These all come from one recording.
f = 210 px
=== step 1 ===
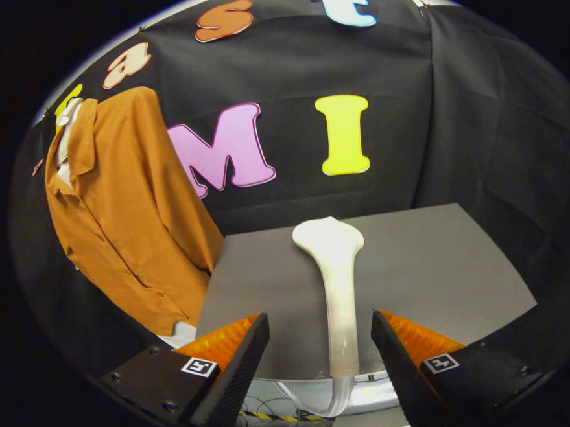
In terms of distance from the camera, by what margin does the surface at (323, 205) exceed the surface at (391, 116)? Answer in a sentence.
Taking the surface at (391, 116) as the reference, the surface at (323, 205) is farther away by 19.2 cm.

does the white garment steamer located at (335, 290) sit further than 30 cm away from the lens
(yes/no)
No

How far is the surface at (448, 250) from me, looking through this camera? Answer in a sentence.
Relative to the camera, the surface at (448, 250) sits at a depth of 27.8 cm.

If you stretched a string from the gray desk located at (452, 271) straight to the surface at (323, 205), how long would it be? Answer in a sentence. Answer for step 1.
The gray desk located at (452, 271) and the surface at (323, 205) are 54.4 cm apart.

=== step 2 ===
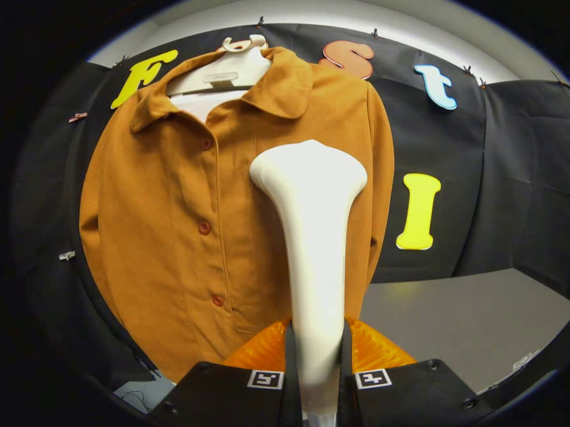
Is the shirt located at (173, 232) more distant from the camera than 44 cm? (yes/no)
No

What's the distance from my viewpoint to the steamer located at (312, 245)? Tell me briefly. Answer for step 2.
The depth of the steamer located at (312, 245) is 11.9 cm.

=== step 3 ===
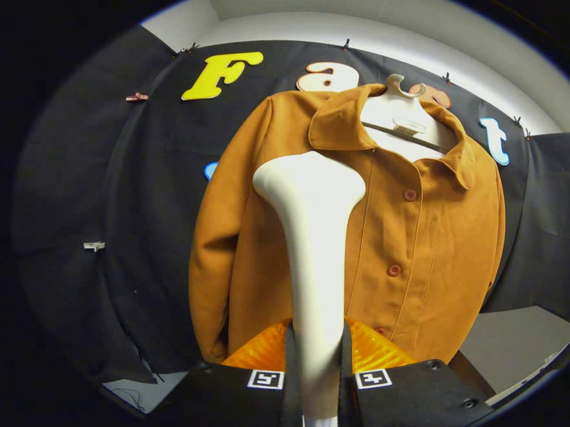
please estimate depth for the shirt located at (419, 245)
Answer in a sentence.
Relative to the camera, the shirt located at (419, 245) sits at a depth of 20.4 cm.

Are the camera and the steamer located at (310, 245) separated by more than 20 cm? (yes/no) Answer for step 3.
No

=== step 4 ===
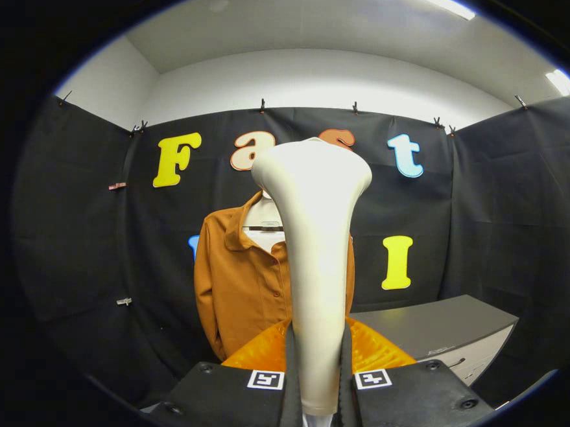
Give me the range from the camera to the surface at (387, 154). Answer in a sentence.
The camera's distance to the surface at (387, 154) comes out to 94.7 cm.

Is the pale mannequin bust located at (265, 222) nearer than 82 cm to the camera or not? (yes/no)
Yes

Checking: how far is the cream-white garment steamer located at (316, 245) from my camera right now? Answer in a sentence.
Seen from the camera, the cream-white garment steamer located at (316, 245) lies at a depth of 11.5 cm.

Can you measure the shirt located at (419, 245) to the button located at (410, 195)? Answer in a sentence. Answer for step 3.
A string stretched from the shirt located at (419, 245) to the button located at (410, 195) would measure 6.8 cm.

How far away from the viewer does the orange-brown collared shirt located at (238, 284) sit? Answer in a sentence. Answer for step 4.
In camera coordinates, the orange-brown collared shirt located at (238, 284) has a depth of 51.6 cm.

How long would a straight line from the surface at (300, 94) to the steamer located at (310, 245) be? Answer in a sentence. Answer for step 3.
Going straight from the surface at (300, 94) to the steamer located at (310, 245) covers 23.9 cm.

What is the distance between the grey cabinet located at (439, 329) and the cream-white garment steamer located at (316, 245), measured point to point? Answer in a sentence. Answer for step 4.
The actual distance between the grey cabinet located at (439, 329) and the cream-white garment steamer located at (316, 245) is close to 57.9 cm.

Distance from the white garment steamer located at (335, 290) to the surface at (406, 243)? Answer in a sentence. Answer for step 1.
A string stretched from the surface at (406, 243) to the white garment steamer located at (335, 290) would measure 18.1 cm.

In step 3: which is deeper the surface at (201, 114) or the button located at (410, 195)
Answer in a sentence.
Of the surface at (201, 114) and the button located at (410, 195), the more remote from the camera is the surface at (201, 114).

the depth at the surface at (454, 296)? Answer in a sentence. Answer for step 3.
The surface at (454, 296) lies at roughly 19.0 cm from the camera.

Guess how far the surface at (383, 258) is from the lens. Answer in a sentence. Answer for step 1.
Seen from the camera, the surface at (383, 258) lies at a depth of 30.5 cm.

